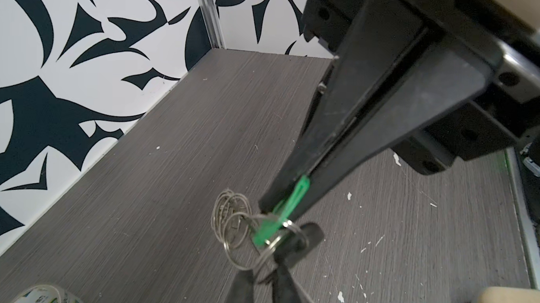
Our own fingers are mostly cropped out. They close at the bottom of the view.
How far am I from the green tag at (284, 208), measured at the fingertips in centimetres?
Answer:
3.2
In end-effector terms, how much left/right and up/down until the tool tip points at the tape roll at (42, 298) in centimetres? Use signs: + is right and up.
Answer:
-28.5, -24.8
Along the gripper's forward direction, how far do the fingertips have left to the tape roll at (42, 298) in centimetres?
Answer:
16.3
